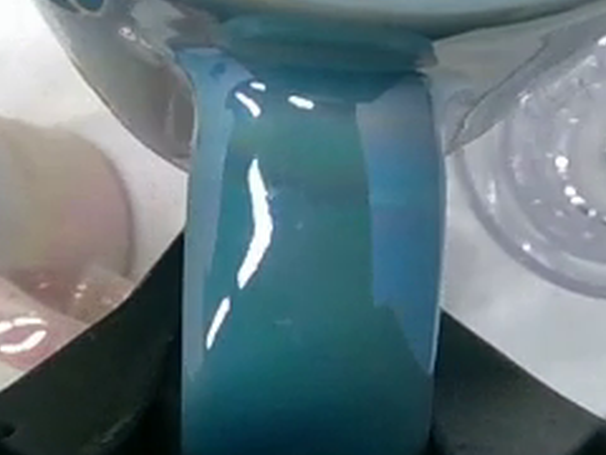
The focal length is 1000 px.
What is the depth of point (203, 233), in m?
0.073
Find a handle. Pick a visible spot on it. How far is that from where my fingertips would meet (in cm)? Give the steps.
Where the fingertips would meet: pixel (283, 214), depth ≈ 14.9 cm
Handle: pixel (311, 334), depth ≈ 7.1 cm
Ahead = object depth − fingertip depth = 7.1 − 14.9 = -7.8 cm
Right of the fingertips ≈ 0.3 cm
Down from the fingertips ≈ -0.1 cm
Distance = √(ahead² + right² + down²) = √((-7.8)² + 0.3² + (-0.1)²) = 7.8 cm
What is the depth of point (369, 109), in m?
0.071
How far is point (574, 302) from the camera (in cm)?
32.1
